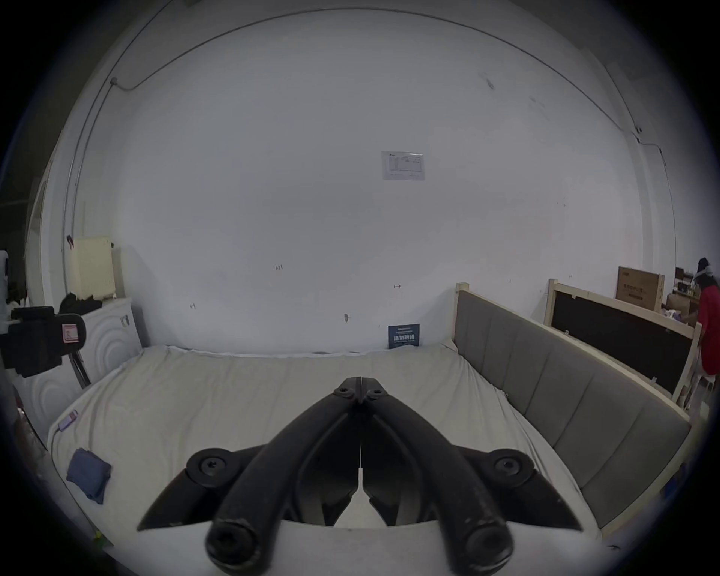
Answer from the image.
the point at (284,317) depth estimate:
110.3 centimetres
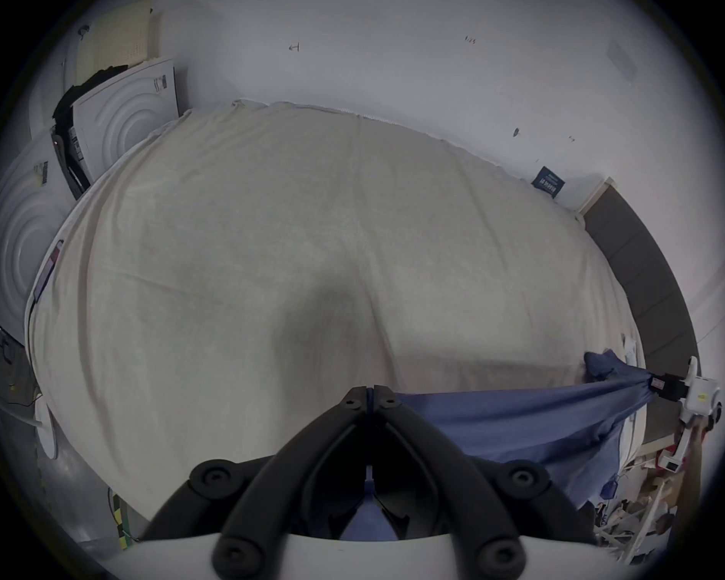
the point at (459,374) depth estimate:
21.8 centimetres
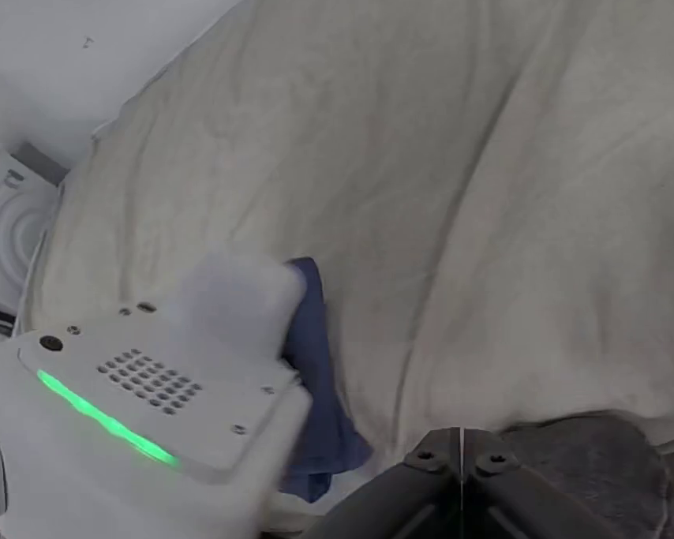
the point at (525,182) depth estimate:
25.8 centimetres
